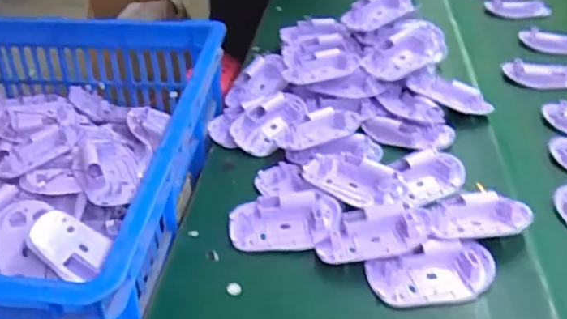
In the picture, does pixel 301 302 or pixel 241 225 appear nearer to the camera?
pixel 301 302

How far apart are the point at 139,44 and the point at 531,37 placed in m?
0.533

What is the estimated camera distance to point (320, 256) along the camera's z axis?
47.2 centimetres

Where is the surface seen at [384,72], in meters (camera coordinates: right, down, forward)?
(0.114, -0.099, 0.641)

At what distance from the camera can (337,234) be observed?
0.486m

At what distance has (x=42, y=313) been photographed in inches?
14.86

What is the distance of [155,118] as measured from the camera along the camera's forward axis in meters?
0.674

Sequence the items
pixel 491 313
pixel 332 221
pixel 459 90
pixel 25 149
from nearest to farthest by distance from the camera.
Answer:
pixel 491 313
pixel 332 221
pixel 25 149
pixel 459 90

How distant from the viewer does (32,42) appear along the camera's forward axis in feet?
2.358

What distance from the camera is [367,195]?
1.671ft

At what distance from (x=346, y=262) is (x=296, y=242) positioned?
0.047 meters

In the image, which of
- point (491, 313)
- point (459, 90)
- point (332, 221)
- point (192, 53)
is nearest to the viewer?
point (491, 313)

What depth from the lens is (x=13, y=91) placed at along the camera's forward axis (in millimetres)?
758

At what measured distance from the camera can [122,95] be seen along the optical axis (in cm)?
76.3

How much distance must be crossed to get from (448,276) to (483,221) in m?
0.060

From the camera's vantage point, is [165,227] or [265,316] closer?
[265,316]

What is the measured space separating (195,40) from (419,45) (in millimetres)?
279

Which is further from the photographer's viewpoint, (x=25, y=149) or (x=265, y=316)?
(x=25, y=149)

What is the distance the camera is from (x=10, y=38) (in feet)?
2.321

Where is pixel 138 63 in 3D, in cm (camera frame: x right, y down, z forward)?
(-19.8, -13.1, 74.5)

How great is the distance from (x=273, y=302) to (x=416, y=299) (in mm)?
108

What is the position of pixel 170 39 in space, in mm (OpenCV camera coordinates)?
(-146, -156, 708)

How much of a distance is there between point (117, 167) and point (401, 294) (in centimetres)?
30.1
